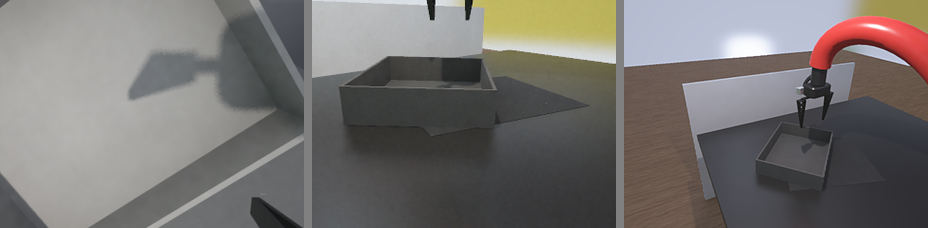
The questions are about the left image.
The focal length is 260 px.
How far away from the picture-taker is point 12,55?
23.4 centimetres

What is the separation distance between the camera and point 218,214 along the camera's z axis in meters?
0.282

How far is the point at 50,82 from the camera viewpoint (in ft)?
0.791

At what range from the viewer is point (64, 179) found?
26.2 centimetres

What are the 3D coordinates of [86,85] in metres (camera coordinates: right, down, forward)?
(-0.063, -0.027, 0.243)

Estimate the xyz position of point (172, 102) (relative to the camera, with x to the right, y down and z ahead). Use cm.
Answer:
(1.9, -1.1, 25.1)

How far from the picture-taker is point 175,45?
0.786ft

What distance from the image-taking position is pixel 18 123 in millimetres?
248

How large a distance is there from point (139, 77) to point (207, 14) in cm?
8.3

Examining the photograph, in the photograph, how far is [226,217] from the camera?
28.4 cm

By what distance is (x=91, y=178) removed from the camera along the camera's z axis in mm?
264

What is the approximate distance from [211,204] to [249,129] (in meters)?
0.091

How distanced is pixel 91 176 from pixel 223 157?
0.132 m

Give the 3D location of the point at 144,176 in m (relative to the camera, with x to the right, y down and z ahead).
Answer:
(-0.008, 0.065, 0.266)

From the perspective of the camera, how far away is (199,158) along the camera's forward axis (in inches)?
10.39

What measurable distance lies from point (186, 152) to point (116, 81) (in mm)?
99
